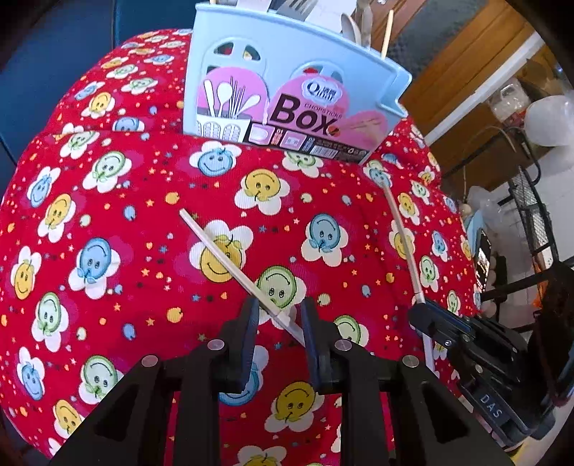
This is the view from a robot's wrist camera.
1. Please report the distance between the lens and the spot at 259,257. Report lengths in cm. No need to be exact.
around 14 centimetres
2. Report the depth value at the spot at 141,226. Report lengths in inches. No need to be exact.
around 5 inches
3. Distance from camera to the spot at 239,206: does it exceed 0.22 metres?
no
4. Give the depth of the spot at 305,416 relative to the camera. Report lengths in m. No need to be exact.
around 0.11 metres
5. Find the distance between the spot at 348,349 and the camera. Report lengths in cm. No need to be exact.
around 7 centimetres
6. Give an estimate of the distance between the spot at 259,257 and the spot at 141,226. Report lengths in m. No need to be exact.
around 0.08 metres
